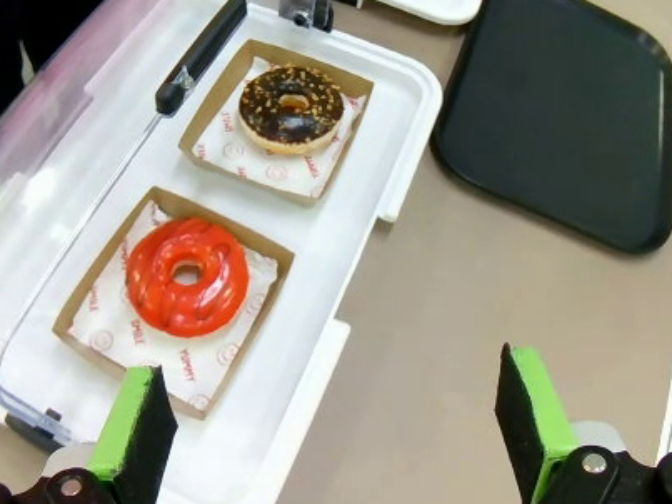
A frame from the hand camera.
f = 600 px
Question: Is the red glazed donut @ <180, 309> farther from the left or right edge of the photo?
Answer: right

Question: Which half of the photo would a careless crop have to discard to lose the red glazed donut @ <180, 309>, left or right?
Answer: left

